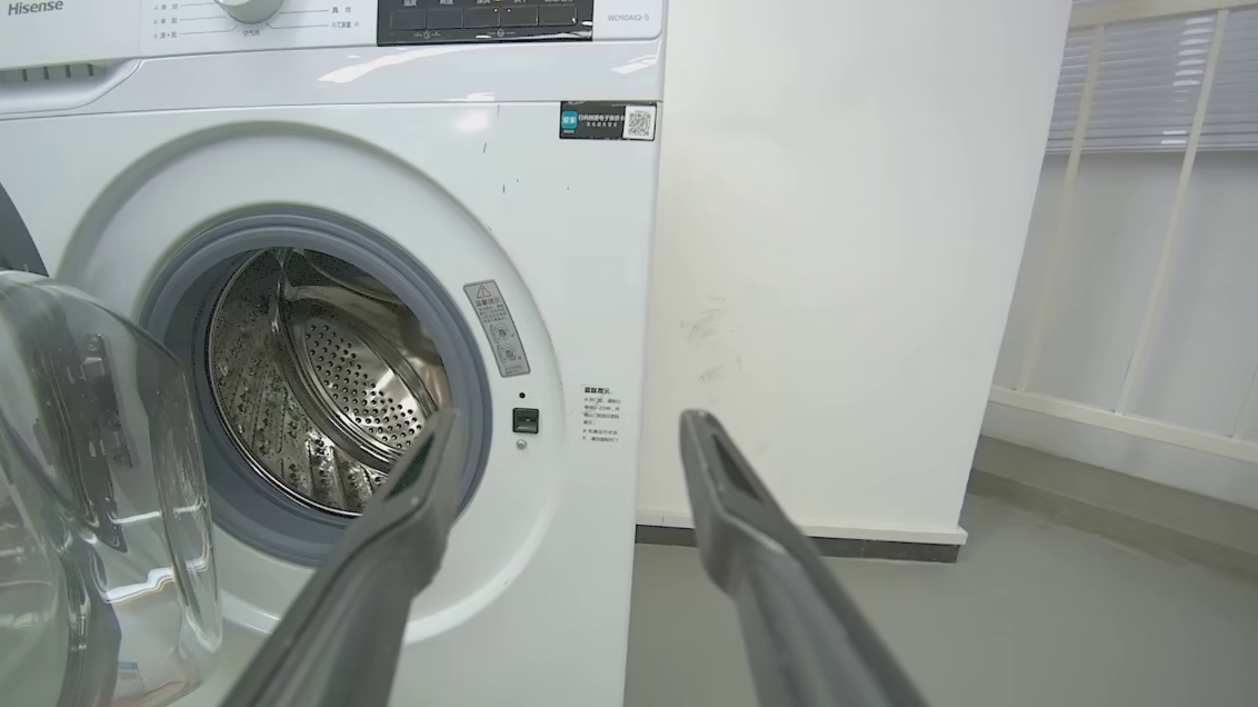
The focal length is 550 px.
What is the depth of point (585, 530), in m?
0.479
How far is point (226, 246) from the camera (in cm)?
46.4
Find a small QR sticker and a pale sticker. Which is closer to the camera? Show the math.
Small QR sticker: at (637, 112), depth ≈ 38.6 cm
Pale sticker: at (493, 315), depth ≈ 44.8 cm
Compare the depths: 38.6 < 44.8
Closer to the camera: small QR sticker
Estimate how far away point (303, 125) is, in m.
0.416
